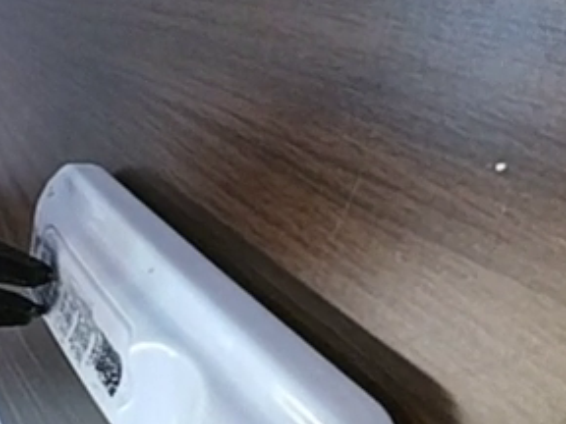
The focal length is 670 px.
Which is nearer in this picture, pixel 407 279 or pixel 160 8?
pixel 407 279

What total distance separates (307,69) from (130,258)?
0.054m

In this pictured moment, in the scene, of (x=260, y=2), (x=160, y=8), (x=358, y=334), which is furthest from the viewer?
(x=160, y=8)

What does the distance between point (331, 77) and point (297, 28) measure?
15mm

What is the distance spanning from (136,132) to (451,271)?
10.5cm

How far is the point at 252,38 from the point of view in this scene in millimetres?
135

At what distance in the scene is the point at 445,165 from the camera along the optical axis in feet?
0.319

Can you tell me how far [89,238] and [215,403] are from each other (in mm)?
61

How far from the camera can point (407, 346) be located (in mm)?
102

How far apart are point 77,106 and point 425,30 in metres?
0.140

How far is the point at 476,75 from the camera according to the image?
0.304ft

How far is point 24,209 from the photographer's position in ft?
0.823

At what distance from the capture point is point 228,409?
10.5cm

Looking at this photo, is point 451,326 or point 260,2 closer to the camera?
point 451,326

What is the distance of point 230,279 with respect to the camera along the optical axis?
0.130 meters

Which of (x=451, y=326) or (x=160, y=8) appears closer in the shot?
(x=451, y=326)

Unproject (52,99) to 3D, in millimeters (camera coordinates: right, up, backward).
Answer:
(-83, 41, -229)

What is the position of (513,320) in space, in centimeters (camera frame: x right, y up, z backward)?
(3.2, -1.5, -8.7)

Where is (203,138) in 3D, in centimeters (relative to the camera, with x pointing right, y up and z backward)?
(-1.8, 1.7, -14.9)

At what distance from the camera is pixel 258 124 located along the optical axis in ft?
0.437

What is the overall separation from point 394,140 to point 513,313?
1.34 inches

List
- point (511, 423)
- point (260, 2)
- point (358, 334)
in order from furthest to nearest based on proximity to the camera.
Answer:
point (260, 2) > point (358, 334) > point (511, 423)

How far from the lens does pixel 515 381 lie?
86 mm
